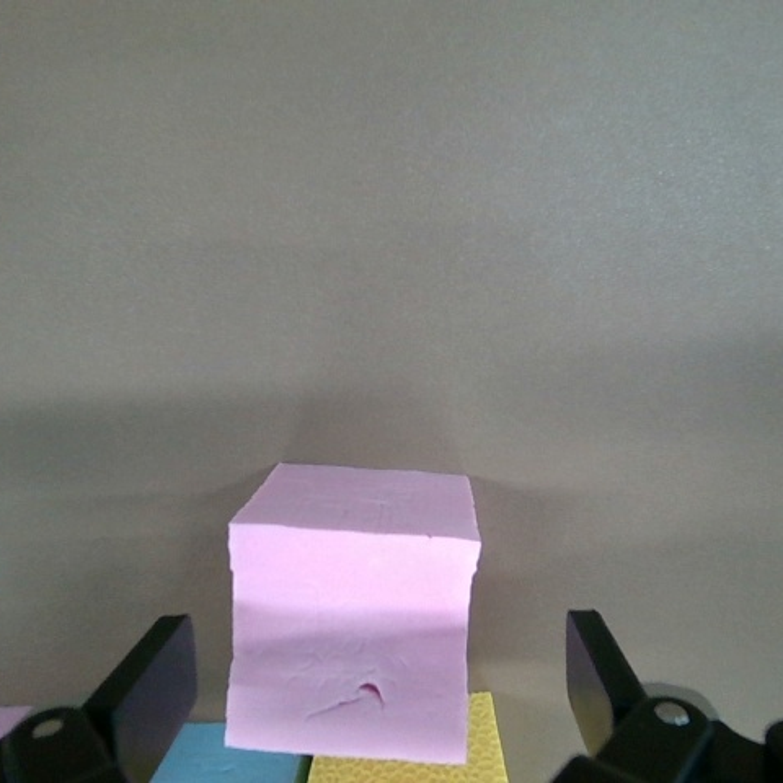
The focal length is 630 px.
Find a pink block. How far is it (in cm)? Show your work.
Pixel: (354, 627)
Edge pixels: (232, 604), (468, 620)
Size in pixels = sqrt((468 - 232)^2 + (620 - 604)^2) = 237 px
Actual size: about 5.6 cm
Depth = focal length * actual size / size in pixels = 630 * 5.6 / 237 = 14.9 cm
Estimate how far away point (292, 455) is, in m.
0.21
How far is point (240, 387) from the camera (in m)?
0.20
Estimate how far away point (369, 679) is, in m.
0.15
